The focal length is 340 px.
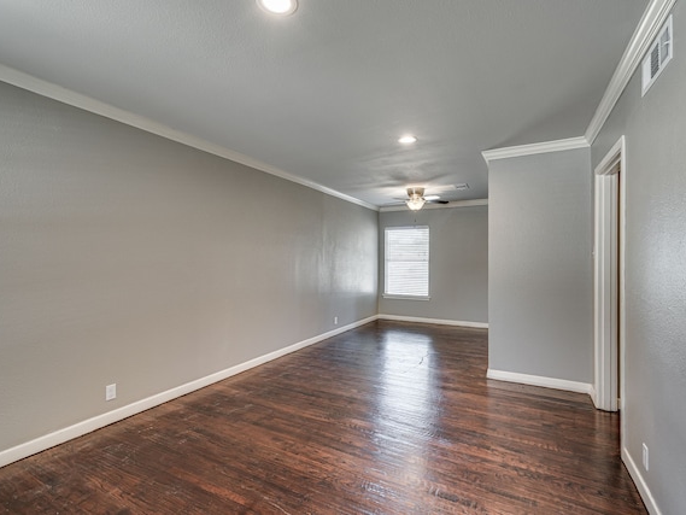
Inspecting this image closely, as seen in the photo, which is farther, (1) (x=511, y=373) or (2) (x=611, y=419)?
(1) (x=511, y=373)

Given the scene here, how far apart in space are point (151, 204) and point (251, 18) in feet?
6.71

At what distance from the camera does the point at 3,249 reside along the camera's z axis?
7.36 ft

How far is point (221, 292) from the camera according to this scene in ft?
12.6

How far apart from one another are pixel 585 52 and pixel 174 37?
91.3 inches

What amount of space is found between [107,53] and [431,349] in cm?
496

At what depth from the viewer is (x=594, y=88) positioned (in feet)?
7.92

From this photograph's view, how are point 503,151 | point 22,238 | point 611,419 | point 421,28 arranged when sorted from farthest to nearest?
1. point 503,151
2. point 611,419
3. point 22,238
4. point 421,28

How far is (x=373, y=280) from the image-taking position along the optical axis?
7.59m

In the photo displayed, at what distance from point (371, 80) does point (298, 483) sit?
103 inches

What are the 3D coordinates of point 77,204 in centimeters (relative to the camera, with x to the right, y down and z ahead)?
(-202, -41, 262)

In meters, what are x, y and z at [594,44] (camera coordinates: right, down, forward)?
(1.39, -1.18, 1.91)

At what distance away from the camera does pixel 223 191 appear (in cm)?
387

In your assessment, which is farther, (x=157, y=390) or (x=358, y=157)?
(x=358, y=157)

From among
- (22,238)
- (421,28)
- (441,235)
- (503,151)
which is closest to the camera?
(421,28)

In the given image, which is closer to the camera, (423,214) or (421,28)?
(421,28)

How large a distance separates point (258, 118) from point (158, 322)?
206 cm

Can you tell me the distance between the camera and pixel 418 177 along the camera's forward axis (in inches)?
198

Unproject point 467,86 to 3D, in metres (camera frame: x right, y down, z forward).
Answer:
(0.86, -1.19, 2.40)

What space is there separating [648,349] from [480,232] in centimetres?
520

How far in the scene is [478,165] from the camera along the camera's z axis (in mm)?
4376

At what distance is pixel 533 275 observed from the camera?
365 centimetres

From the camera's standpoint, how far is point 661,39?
1646 mm
